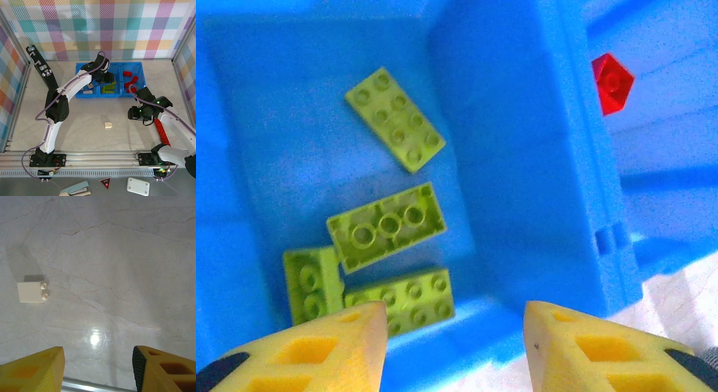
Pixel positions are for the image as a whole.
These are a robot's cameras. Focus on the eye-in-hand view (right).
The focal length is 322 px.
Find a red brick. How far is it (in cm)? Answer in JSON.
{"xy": [613, 81], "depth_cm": 23.5}
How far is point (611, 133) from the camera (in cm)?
27.9
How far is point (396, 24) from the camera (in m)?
0.211
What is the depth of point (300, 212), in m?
0.186
